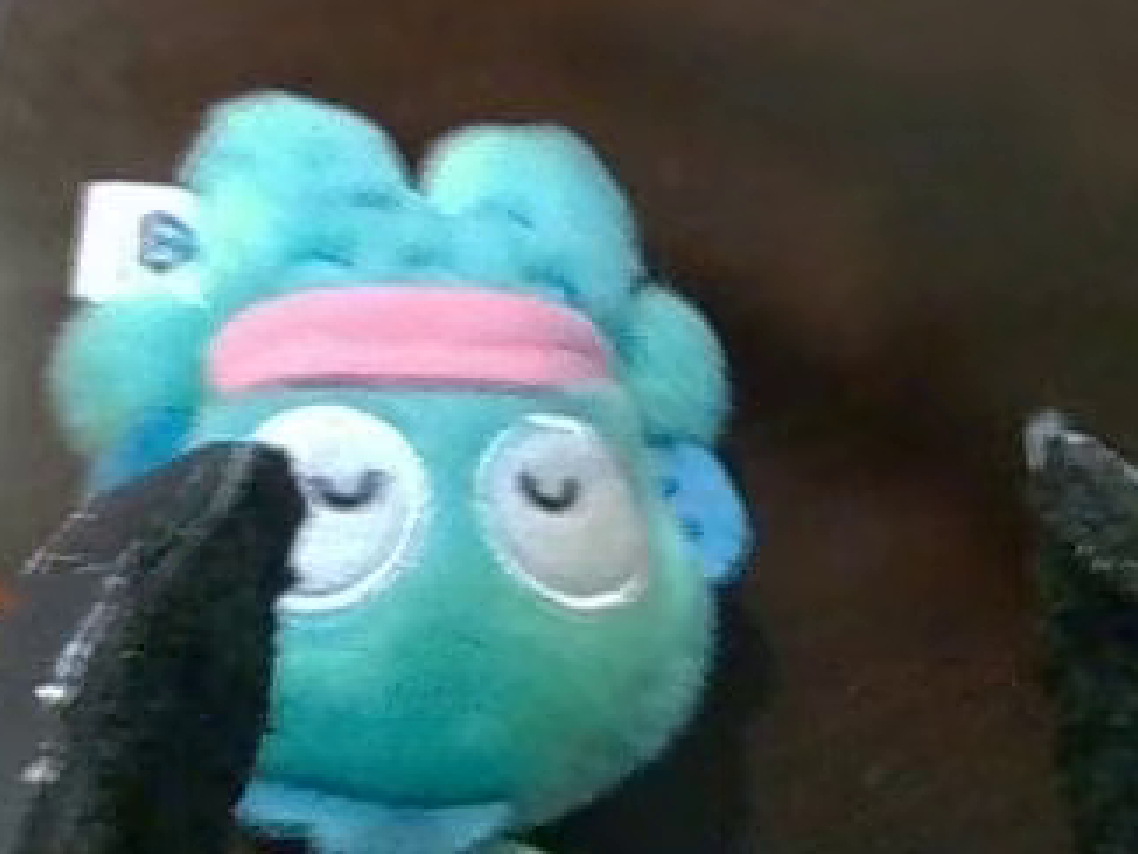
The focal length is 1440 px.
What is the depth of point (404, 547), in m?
0.15
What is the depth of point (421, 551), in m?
0.15
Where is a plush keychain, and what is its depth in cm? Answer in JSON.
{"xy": [491, 400], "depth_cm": 15.9}
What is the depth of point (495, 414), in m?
0.16
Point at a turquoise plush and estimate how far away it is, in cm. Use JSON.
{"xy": [491, 652], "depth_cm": 14.7}
